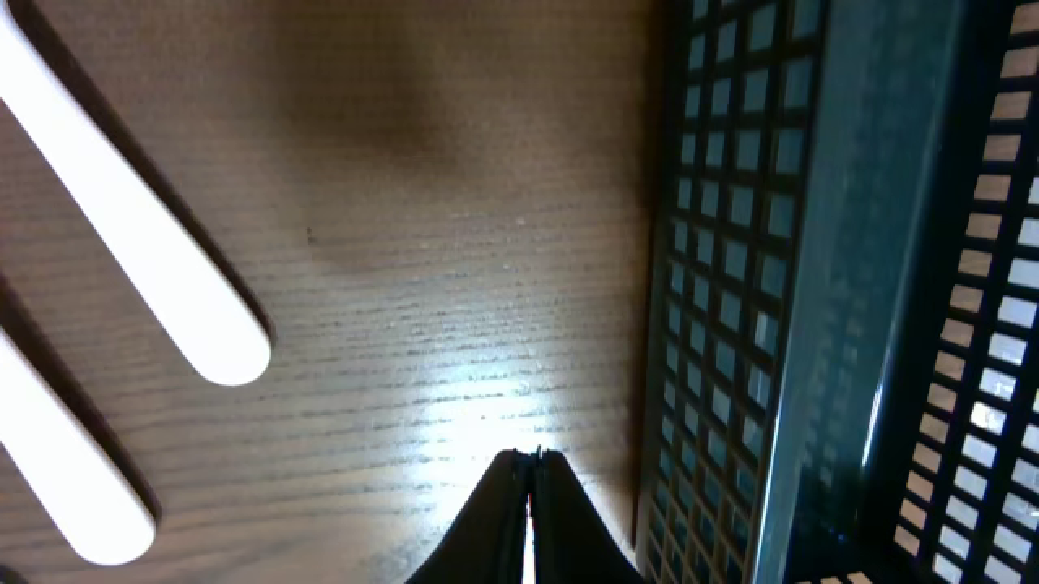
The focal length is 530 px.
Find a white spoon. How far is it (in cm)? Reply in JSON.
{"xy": [192, 299], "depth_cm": 14.7}
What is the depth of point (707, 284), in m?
0.14
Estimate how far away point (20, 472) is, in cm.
15.3
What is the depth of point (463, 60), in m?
0.15
